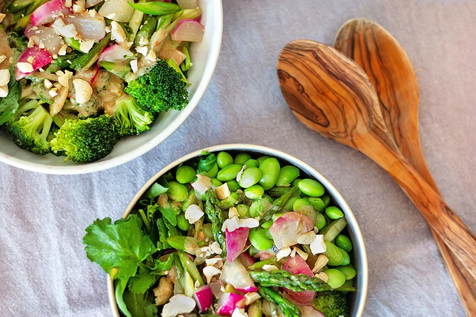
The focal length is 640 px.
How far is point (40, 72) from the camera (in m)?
0.411
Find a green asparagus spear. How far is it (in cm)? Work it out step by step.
Location: (289, 281)
Edges: (249, 275), (331, 287)
Size in pixels = sqrt((331 - 249)^2 + (287 - 275)^2) = 83 px
Real size: about 5.4 cm
Depth = focal length * real size / size in pixels = 640 * 5.4 / 83 = 41.6 cm
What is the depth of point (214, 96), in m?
0.488
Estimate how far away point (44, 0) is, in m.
0.415
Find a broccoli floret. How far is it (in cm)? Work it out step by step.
Location: (86, 138)
Edges: (51, 146), (116, 132)
Size in pixels = sqrt((116 - 51)^2 + (146 - 132)^2) = 66 px
Real size: about 4.3 cm
Depth = focal length * real size / size in pixels = 640 * 4.3 / 66 = 41.7 cm
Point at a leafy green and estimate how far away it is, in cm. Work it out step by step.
Location: (118, 245)
Edges: (84, 236), (153, 253)
Size in pixels = sqrt((153 - 84)^2 + (253 - 236)^2) = 71 px
Real size: about 4.5 cm
Depth = focal length * real size / size in pixels = 640 * 4.5 / 71 = 40.6 cm
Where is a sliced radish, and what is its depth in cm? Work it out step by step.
Location: (290, 228)
Edges: (273, 239), (309, 217)
Size in pixels = sqrt((309 - 273)^2 + (239 - 217)^2) = 42 px
Real size: about 2.8 cm
Depth = focal length * real size / size in pixels = 640 * 2.8 / 42 = 42.7 cm
